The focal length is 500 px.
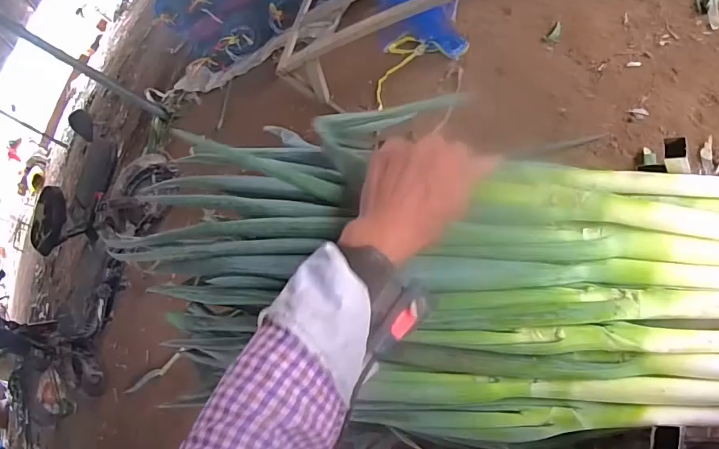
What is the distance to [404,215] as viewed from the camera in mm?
409

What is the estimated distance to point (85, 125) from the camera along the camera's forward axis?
1.90 m

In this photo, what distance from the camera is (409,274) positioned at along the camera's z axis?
42.8 cm

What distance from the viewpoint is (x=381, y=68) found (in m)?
1.57

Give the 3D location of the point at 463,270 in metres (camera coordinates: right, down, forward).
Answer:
(0.091, 0.040, 0.425)

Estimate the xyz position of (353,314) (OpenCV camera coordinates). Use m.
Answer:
(-0.005, 0.063, 0.351)

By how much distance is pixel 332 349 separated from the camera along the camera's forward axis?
33.7 cm

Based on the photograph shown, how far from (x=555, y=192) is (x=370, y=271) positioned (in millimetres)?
181

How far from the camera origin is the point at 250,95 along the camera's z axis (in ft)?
7.56

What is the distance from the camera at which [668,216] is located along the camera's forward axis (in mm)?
377

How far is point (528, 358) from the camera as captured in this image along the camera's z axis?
0.40m

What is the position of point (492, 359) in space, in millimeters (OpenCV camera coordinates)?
(115, 120, 417)

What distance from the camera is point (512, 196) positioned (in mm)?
429

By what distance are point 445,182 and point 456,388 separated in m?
0.19

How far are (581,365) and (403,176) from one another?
0.747ft
